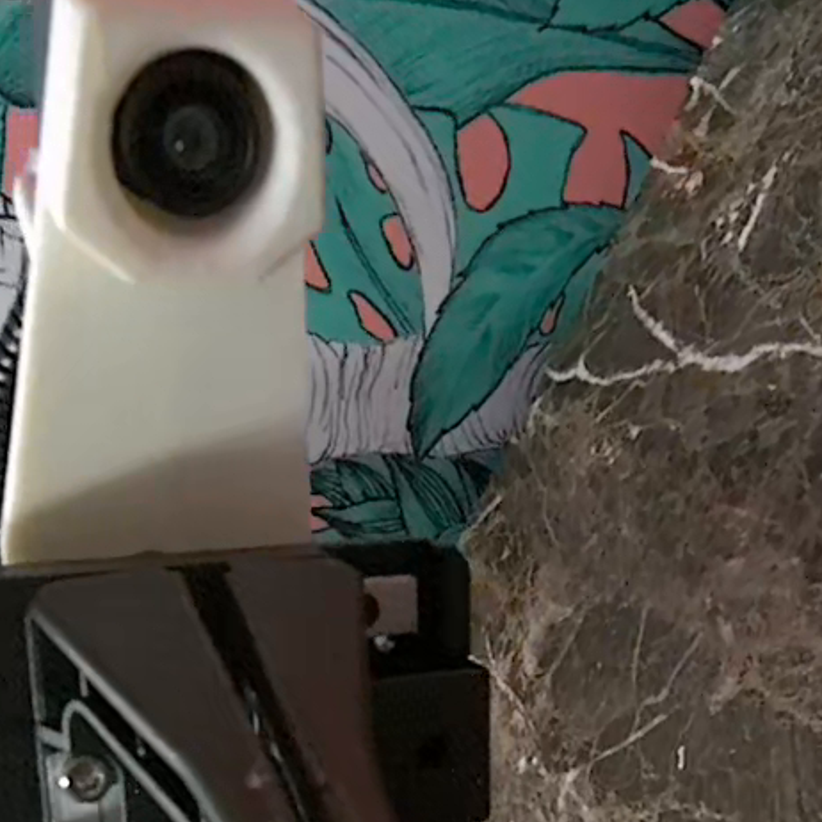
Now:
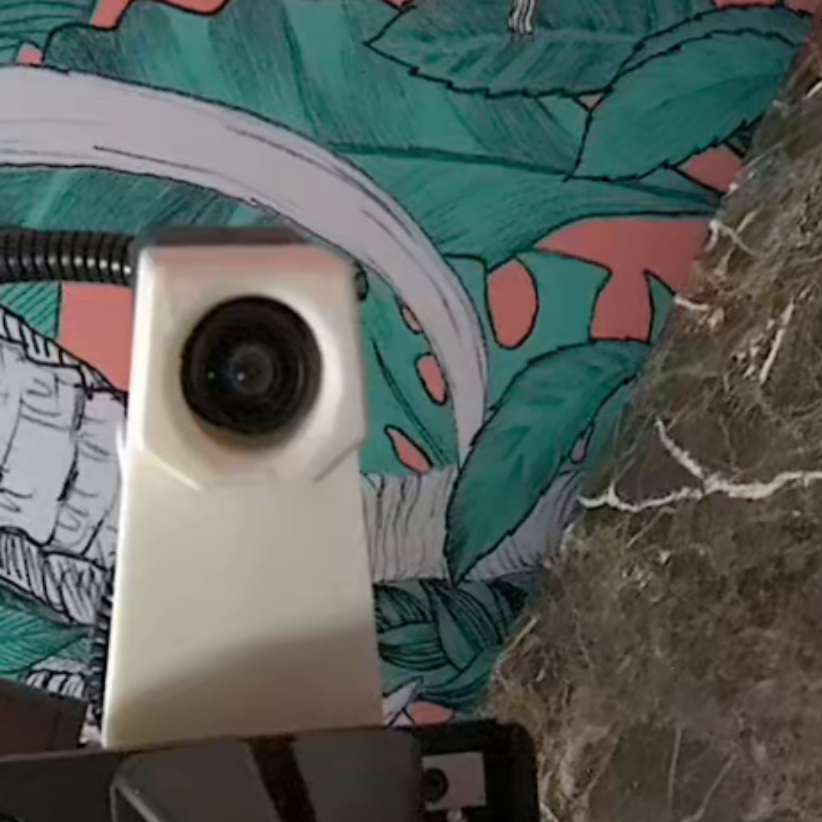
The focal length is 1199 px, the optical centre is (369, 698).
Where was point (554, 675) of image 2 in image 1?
[518, 554]
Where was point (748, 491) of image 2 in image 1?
[722, 364]
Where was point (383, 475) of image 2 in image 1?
[345, 343]
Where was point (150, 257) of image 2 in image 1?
moved
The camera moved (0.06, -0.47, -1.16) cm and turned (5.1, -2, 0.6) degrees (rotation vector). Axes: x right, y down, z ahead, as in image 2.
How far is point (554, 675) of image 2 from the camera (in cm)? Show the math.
Match in image 1: (518, 554)
Lens distortion: small, but non-square pixels can throw off triangulation
Depth by eye: about 66.3 cm
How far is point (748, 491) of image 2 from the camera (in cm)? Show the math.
Match in image 1: (722, 364)
Lens distortion: small, but non-square pixels can throw off triangulation
Depth by eye: about 55.3 cm
